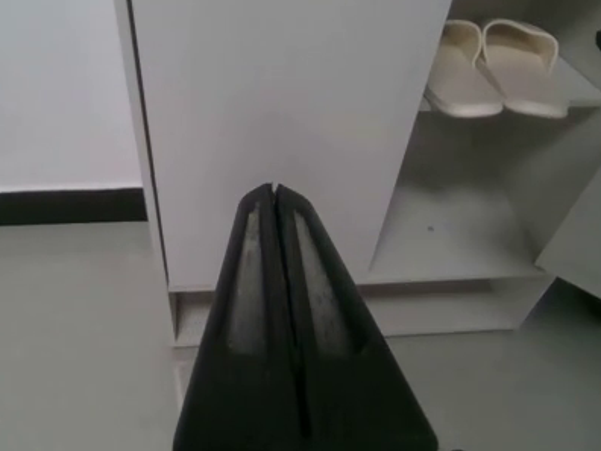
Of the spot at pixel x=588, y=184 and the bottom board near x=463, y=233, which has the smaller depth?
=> spot at pixel x=588, y=184
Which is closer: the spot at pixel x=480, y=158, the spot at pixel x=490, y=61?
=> spot at pixel x=490, y=61
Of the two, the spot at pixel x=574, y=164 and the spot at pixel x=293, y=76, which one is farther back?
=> spot at pixel x=574, y=164
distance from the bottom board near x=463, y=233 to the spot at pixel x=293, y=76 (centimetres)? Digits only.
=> 38.8
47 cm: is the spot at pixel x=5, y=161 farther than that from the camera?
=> yes
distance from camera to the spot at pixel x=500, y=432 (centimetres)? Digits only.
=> 65.6
